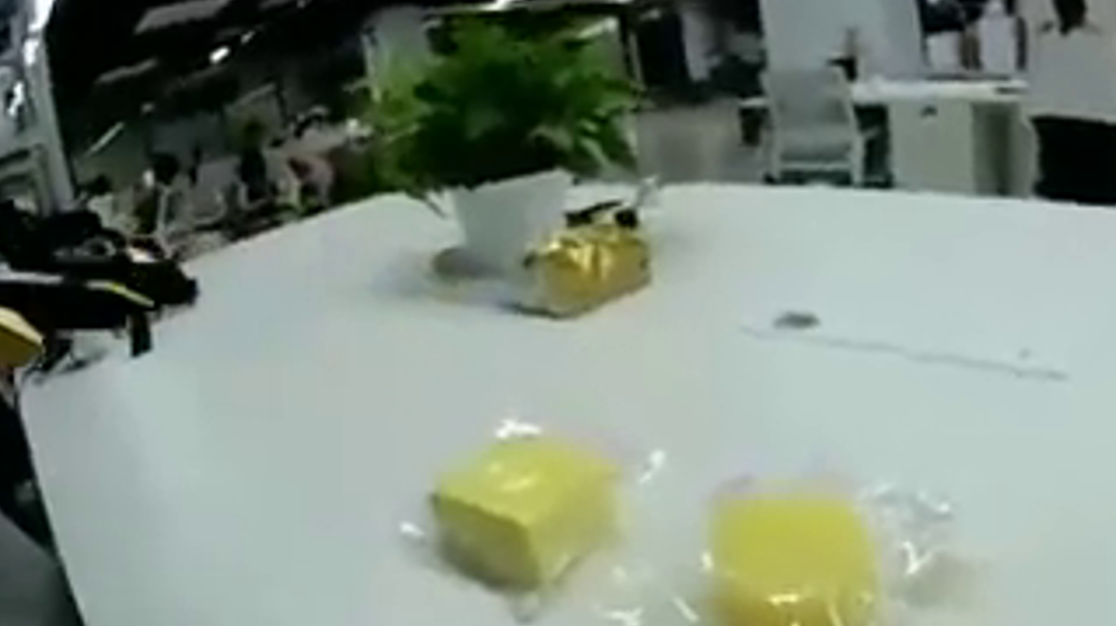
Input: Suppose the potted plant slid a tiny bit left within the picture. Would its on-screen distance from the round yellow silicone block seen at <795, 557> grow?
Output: yes
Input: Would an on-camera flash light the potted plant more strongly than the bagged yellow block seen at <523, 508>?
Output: no
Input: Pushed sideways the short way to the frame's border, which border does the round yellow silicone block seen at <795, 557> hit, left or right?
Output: right
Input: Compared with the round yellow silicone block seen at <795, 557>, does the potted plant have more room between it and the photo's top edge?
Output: no
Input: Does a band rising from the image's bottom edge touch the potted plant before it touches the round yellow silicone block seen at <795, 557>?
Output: no
